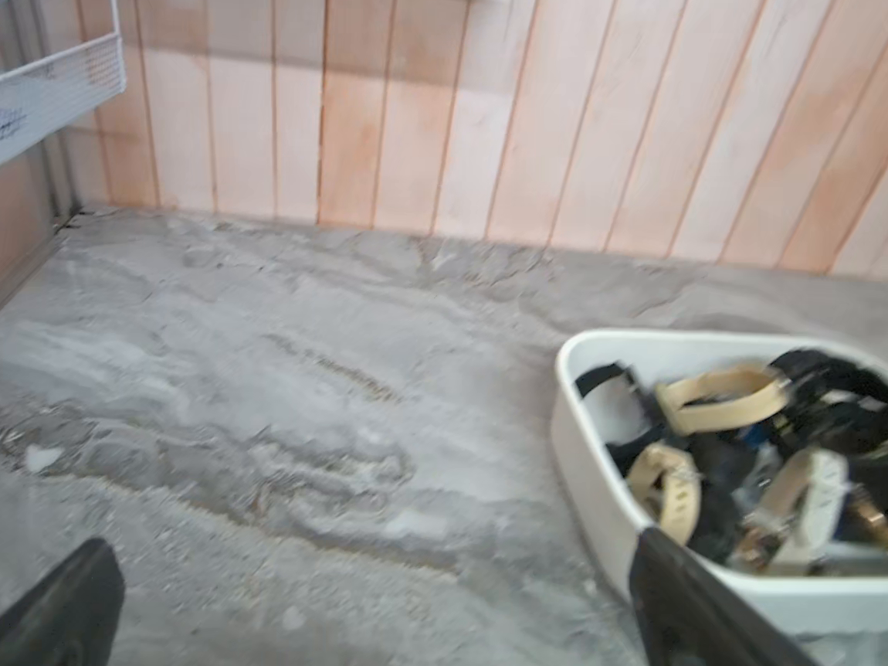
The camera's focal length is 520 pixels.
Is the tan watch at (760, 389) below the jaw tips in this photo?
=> No.
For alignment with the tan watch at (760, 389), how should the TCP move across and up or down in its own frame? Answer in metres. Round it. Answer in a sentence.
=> In the gripper frame, pointing the fingers straight at the tan watch at (760, 389) calls for a shift of 0.22 metres right and 0.11 metres down.
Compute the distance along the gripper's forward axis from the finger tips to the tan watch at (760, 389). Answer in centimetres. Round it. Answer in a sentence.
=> Only counting the approach direction, the tan watch at (760, 389) is forward of the fingertip plane by 17 centimetres.
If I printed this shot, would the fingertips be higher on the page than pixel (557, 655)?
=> Yes.
